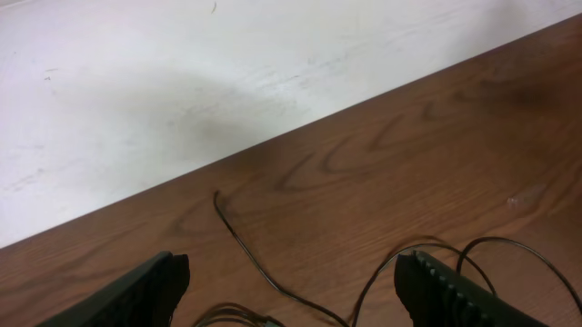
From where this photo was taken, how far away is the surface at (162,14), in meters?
0.320
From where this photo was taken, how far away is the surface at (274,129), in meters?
0.580
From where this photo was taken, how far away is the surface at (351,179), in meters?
0.547
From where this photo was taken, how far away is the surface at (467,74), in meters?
0.653
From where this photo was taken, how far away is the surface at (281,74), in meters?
0.468
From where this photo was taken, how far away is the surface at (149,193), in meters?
0.557
